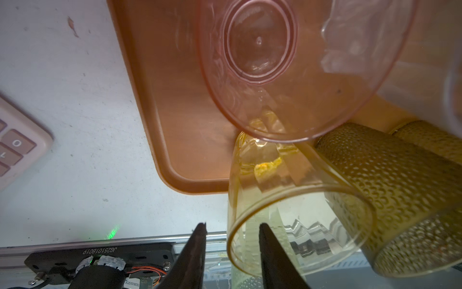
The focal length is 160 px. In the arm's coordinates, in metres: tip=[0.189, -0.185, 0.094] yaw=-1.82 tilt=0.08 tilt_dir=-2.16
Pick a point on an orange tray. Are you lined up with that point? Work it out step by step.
Orange tray: pixel (191, 135)
Spot straight below the gripper: (230, 235)
Gap right in the image ≈ -0.031 m
Gap up in the image ≈ 0.022 m
Image right, in the arm's axes = (cos(yaw), sin(yaw)) = (cos(-1.82), sin(-1.82)) = (-0.247, -0.969)
Image up, in the arm's axes = (-sin(yaw), cos(yaw)) = (0.969, -0.247)
Move = gap right * image right + gap up * image up = -0.031 * (-0.247, -0.969) + 0.022 * (0.969, -0.247) = (0.029, 0.025) m
Target = tip + move = (0.189, -0.185) + (0.029, 0.025) = (0.218, -0.160) m
Distance to move = sqrt(0.029^2 + 0.025^2) = 0.038 m
Lined up (within 0.02 m)? 0.038 >= 0.02, so no
